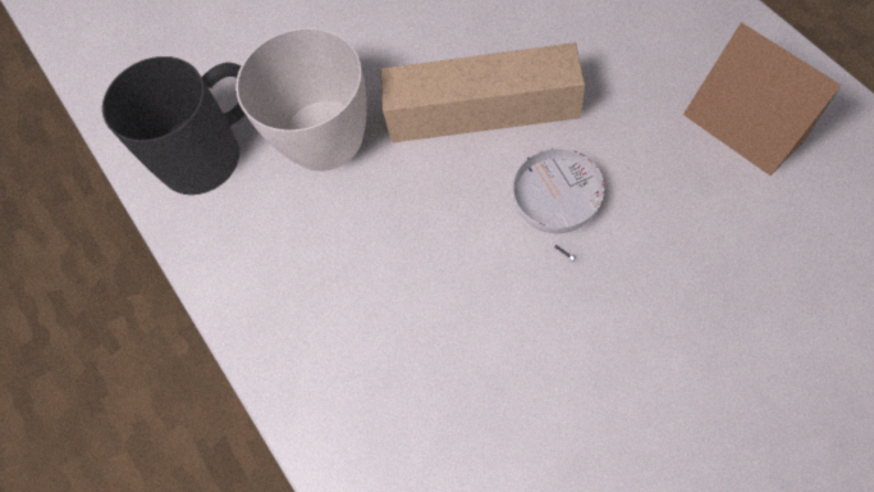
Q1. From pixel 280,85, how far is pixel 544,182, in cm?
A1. 21.3 cm

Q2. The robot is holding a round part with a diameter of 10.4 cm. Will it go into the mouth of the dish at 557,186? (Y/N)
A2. N

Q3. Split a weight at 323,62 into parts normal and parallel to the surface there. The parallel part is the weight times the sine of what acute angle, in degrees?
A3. 81 deg

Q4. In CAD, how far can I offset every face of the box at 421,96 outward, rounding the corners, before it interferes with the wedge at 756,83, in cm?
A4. 7.7 cm

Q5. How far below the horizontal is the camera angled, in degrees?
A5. 63 deg

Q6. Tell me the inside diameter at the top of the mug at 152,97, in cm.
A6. 6.8 cm

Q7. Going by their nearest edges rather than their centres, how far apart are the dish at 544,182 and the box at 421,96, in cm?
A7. 3.1 cm

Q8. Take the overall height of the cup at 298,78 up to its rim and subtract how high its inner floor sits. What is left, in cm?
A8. 6.6 cm

